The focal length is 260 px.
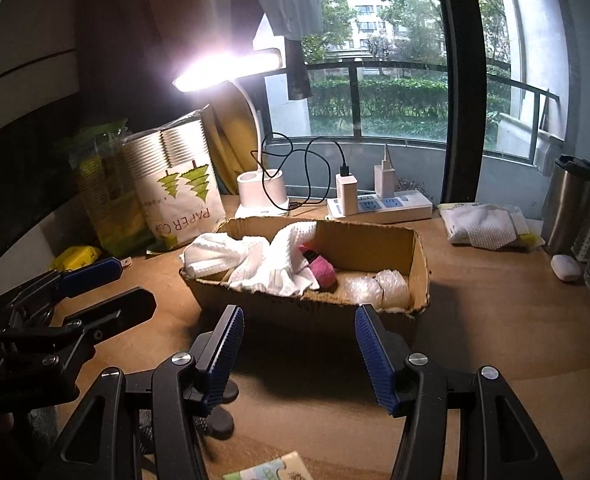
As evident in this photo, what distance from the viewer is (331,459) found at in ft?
0.491

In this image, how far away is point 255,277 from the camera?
0.278 metres

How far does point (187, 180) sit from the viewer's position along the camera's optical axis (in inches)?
15.35

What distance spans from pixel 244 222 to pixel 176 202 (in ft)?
0.450

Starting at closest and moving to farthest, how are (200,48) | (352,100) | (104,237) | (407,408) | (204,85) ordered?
(407,408) < (204,85) < (200,48) < (104,237) < (352,100)

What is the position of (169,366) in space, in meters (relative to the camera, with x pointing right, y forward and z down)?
(-0.041, 0.068, 0.040)

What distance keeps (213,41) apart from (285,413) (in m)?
0.568

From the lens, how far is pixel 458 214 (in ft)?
1.213

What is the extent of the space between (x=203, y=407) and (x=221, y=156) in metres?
0.524

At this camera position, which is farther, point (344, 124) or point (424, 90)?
point (344, 124)

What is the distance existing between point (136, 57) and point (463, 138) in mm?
712

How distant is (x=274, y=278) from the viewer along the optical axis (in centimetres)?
24.8

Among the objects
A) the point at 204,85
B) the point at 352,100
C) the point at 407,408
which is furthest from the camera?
the point at 352,100

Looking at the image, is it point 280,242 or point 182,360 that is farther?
point 280,242

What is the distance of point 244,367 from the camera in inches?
9.33

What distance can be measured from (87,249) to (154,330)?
27.8 centimetres

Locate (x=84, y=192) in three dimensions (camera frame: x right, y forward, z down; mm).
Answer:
(-392, 348, -90)

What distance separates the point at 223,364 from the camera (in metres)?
0.080

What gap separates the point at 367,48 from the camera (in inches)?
16.73

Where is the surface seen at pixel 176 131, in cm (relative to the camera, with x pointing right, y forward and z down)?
(-19.1, 35.1, -17.4)

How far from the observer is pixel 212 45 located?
355 millimetres

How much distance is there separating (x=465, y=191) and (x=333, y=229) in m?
0.366

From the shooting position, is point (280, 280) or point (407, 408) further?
point (280, 280)
